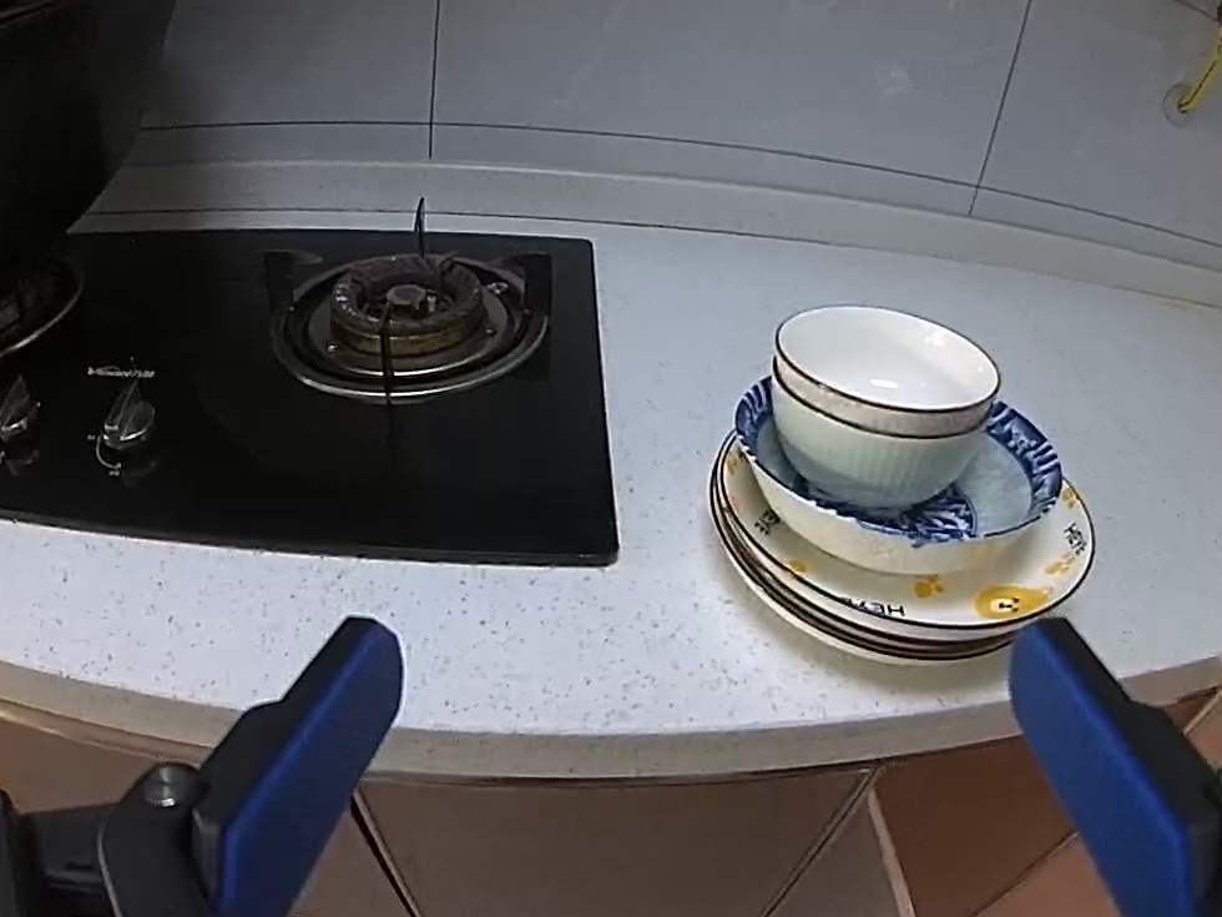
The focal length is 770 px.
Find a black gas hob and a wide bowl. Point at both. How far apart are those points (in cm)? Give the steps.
Black gas hob: at (292, 391), depth ≈ 45.1 cm
Wide bowl: at (874, 368), depth ≈ 38.7 cm
Difference in the image plane ≈ 36.0 cm
Depth difference = 45.1 − 38.7 = 6.4 cm
Straight-line distance = √(difference in the image plane² + depth difference²) = √(36.0² + 6.4²) = 36.6 cm
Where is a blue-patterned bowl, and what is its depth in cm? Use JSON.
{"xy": [1013, 482], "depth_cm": 39.4}
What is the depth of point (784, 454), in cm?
37.9
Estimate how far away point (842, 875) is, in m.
0.516
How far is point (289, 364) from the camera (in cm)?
46.7
